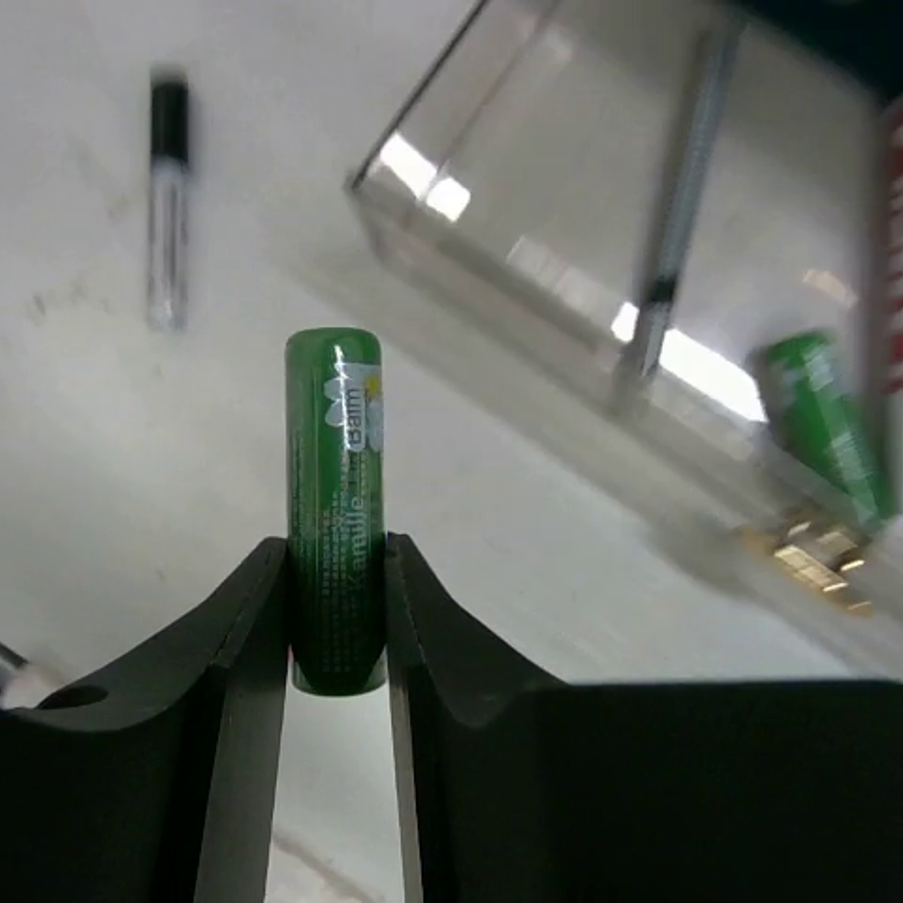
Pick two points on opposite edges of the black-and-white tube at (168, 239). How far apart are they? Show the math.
Real size ~ 9.3 cm
Edge pixels: (167, 330), (171, 72)
Size in the image = sqrt((171 - 167)**2 + (330 - 72)**2) = 258 px
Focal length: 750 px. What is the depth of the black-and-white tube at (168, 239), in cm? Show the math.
Distance from the camera = focal length * real size / size in the image = 750 * 9.3 / 258 = 27.0 cm
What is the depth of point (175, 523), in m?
0.27
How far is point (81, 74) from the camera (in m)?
0.28
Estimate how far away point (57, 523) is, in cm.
27.2
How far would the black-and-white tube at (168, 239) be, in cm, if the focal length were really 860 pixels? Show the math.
Distance from the camera = focal length * real size / size in the image = 860 * 9.3 / 258 = 31.0 cm
